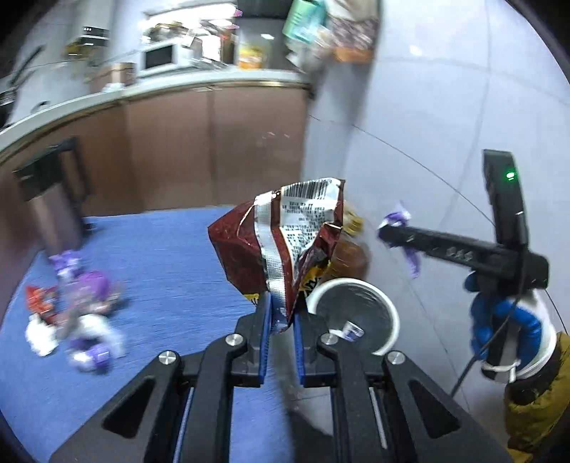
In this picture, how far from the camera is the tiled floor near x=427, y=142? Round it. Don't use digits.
forty-three centimetres
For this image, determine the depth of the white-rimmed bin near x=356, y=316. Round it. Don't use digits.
sixty-five centimetres
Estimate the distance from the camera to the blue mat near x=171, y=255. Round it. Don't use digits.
thirty-five centimetres
